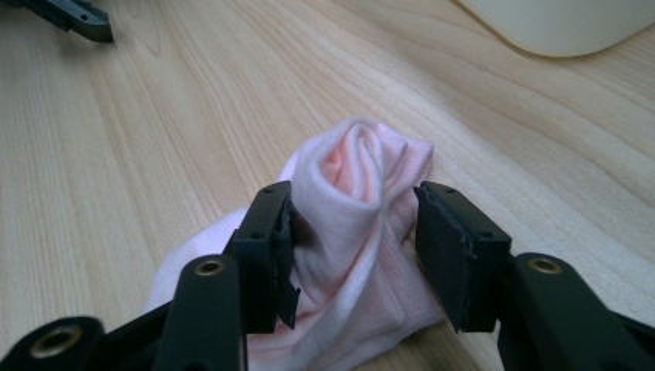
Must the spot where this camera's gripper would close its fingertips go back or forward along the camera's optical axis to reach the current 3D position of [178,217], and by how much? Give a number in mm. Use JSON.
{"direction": "forward", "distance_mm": 25}

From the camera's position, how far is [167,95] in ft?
0.573

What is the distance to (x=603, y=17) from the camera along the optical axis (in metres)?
0.108

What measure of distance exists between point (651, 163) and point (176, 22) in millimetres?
236

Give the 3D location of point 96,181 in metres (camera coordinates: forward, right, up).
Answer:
(0.158, -0.109, 0.002)

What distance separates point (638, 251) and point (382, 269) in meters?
0.074

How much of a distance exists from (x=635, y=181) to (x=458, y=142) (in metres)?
0.053

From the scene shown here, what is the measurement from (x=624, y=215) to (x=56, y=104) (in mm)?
271

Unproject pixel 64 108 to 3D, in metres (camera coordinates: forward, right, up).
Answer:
(0.191, -0.151, 0.045)

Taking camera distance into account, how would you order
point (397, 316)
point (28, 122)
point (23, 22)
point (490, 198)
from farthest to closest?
1. point (23, 22)
2. point (28, 122)
3. point (490, 198)
4. point (397, 316)

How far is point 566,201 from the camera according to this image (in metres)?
0.105

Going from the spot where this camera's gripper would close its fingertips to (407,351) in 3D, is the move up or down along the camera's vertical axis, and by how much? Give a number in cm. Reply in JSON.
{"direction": "down", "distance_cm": 3.4}

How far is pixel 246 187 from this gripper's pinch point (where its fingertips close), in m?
0.048

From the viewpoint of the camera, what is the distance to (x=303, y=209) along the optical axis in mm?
89

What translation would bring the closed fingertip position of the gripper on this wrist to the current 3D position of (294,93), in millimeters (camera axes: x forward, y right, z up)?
(41, -24, 51)

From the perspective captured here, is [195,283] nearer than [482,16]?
Yes

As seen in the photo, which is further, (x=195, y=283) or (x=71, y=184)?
(x=71, y=184)

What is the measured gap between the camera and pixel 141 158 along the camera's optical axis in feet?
0.519

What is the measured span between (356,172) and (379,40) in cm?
9.2

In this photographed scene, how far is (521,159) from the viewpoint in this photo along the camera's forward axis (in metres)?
0.114

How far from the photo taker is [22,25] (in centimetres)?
25.0

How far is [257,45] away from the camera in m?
0.175

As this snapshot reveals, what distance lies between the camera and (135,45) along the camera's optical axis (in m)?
0.203

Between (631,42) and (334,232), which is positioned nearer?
(334,232)

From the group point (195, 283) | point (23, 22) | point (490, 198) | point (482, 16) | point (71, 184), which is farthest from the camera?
point (23, 22)

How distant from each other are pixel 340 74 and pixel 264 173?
2.25 inches

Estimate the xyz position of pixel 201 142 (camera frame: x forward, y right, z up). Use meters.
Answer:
(0.153, -0.057, 0.020)
